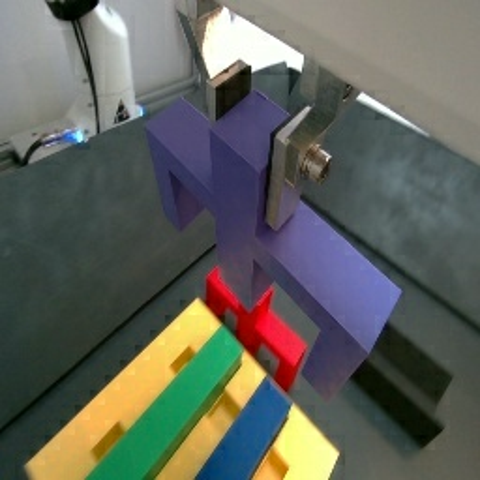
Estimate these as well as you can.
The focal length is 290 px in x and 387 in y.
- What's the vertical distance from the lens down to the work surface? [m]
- 0.391 m
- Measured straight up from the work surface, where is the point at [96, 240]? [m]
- 0.082 m
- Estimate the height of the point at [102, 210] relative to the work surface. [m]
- 0.102 m
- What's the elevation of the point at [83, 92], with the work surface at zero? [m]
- 0.131 m
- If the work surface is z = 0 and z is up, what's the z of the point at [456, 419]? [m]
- 0.000 m
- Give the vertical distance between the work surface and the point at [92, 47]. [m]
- 0.196 m
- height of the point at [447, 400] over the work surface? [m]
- 0.000 m
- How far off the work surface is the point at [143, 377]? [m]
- 0.053 m
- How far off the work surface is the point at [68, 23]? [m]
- 0.225 m
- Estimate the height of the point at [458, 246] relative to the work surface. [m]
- 0.061 m
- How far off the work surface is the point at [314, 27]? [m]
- 0.374 m
